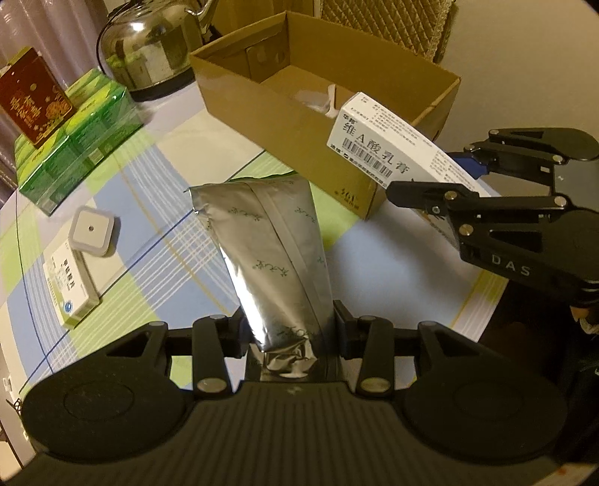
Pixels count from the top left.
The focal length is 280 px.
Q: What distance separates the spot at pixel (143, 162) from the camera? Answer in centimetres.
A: 39.5 centimetres
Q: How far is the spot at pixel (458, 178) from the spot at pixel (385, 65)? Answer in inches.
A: 12.0 inches
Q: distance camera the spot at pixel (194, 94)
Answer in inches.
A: 18.3 inches
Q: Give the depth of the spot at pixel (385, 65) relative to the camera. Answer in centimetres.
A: 33.9 centimetres
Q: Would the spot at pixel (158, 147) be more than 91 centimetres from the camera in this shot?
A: no
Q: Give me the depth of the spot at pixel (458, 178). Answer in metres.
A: 0.133 metres
